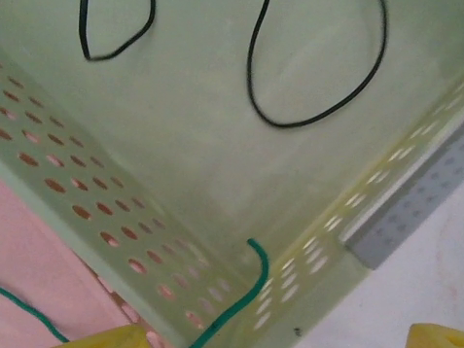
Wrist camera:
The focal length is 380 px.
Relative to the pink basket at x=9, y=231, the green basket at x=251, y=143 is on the right in the image.
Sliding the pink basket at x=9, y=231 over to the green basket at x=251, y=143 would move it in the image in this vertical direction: up.
